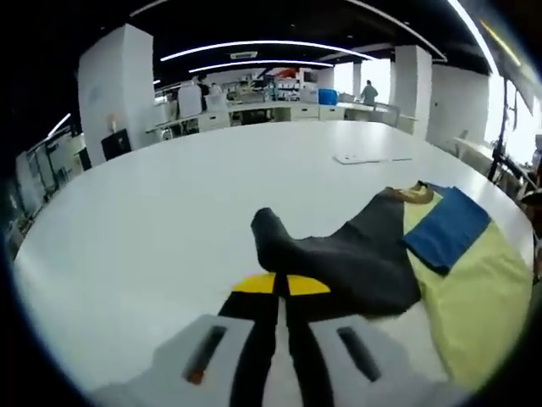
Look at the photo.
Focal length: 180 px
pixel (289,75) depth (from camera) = 534 cm
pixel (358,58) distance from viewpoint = 426 cm
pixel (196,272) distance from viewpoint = 18 cm
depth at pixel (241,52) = 406 cm
